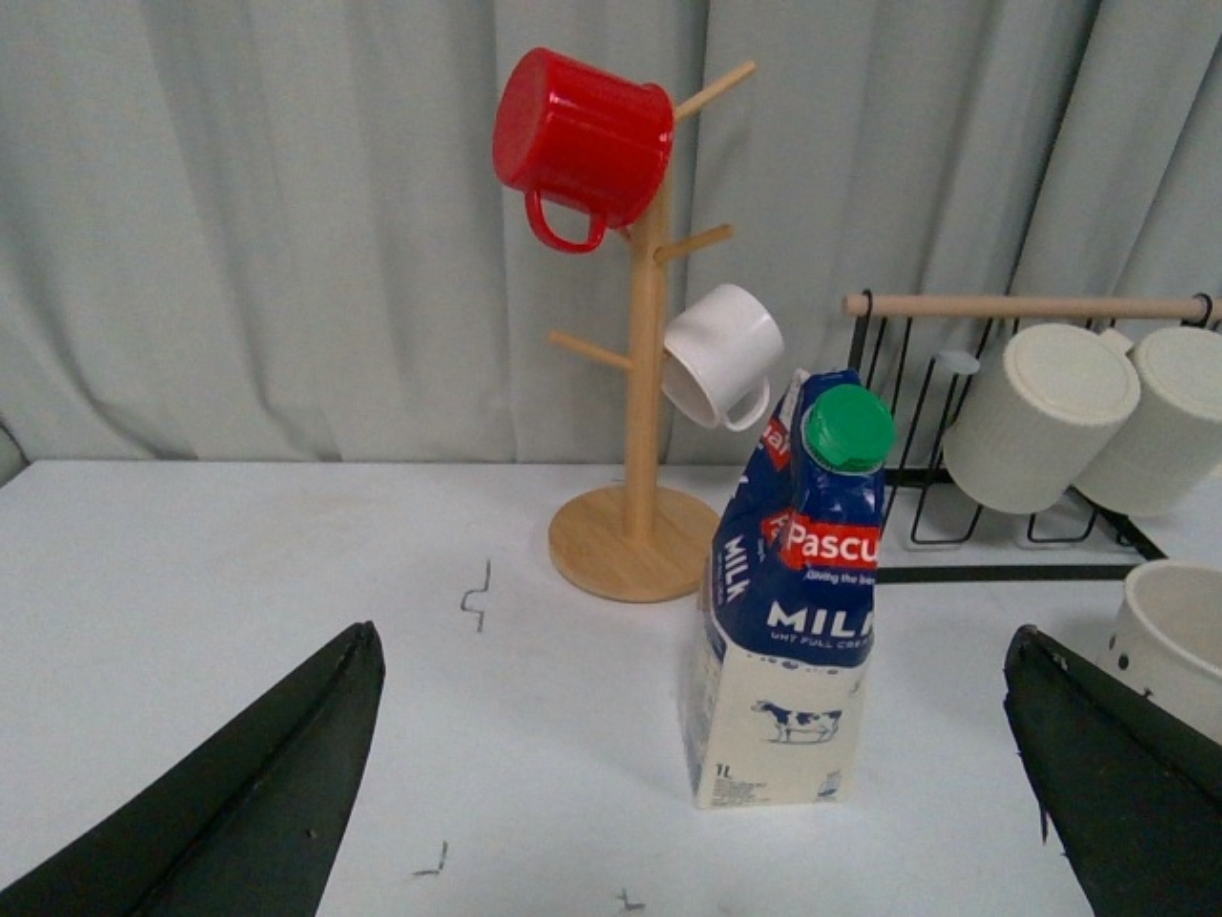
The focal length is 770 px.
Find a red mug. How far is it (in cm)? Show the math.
Pixel: (583, 138)
Opposite edges: (547, 244), (604, 71)
Size in the image = √((604 − 547)² + (244 − 71)²) = 182 px
Actual size ≈ 8.4 cm
Depth = focal length × actual size / size in the image = 770 × 8.4 / 182 = 35.5 cm
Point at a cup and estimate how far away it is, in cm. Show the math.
Pixel: (722, 344)
Opposite edges: (701, 425), (738, 287)
Size in the image = √((738 − 701)² + (425 − 287)²) = 143 px
Actual size ≈ 9.2 cm
Depth = focal length × actual size / size in the image = 770 × 9.2 / 143 = 49.5 cm
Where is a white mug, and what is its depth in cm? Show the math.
Pixel: (1045, 405)
Opposite edges: (967, 494), (1111, 331)
Size in the image = √((1111 − 967)² + (494 − 331)²) = 217 px
Actual size ≈ 12.7 cm
Depth = focal length × actual size / size in the image = 770 × 12.7 / 217 = 45.1 cm
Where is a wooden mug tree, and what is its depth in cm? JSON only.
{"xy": [631, 543], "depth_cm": 52.2}
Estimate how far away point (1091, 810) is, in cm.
8.4
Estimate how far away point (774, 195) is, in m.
0.488
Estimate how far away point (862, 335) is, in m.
0.482
